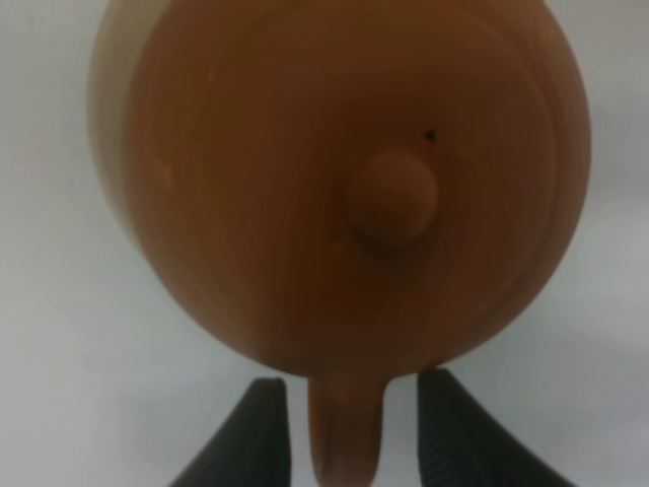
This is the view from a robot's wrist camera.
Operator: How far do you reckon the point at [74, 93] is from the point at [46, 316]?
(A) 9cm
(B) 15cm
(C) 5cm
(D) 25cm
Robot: (C)
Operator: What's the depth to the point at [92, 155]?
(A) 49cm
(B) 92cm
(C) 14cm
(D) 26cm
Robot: (C)
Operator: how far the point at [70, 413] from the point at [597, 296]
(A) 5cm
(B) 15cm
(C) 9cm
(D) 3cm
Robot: (B)
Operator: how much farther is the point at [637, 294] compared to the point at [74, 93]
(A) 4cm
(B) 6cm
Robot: (A)
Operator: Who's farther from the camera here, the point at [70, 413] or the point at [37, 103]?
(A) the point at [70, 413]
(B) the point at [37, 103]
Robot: (A)
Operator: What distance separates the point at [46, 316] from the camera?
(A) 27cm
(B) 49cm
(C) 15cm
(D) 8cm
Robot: (C)
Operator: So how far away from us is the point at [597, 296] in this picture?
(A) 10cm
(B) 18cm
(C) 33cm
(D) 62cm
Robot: (B)
